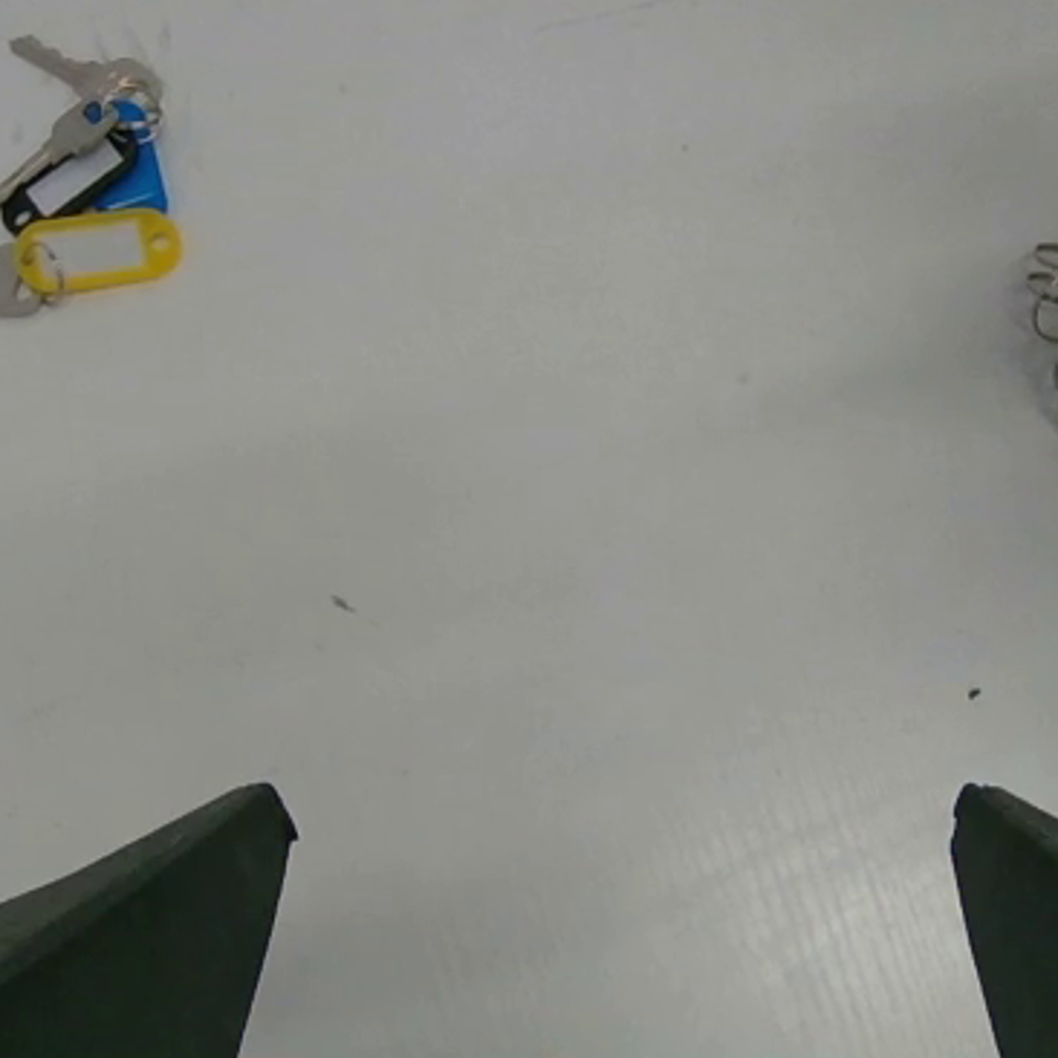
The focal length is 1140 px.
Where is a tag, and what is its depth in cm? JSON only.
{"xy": [96, 252], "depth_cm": 34.0}
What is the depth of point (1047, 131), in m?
0.361
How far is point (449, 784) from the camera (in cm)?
30.6
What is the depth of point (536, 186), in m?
0.353
